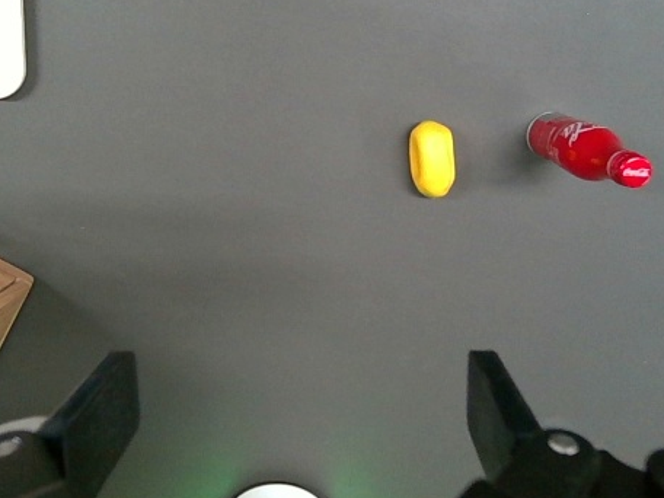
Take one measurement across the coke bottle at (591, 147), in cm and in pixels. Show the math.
True size ≈ 5.1 cm
Edges: (581, 177), (599, 125)
Apparent size = √((599 − 581)² + (177 − 125)²) = 55 px
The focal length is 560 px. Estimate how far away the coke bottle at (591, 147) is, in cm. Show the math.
Depth = focal length × true size ÷ apparent size = 560 × 5.1 ÷ 55 = 51.9 cm
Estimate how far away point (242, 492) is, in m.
0.706
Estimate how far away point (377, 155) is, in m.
0.618
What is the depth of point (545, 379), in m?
0.681
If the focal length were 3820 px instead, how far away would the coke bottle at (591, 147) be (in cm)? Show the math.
Depth = focal length × true size ÷ apparent size = 3820 × 5.1 ÷ 55 = 354.2 cm
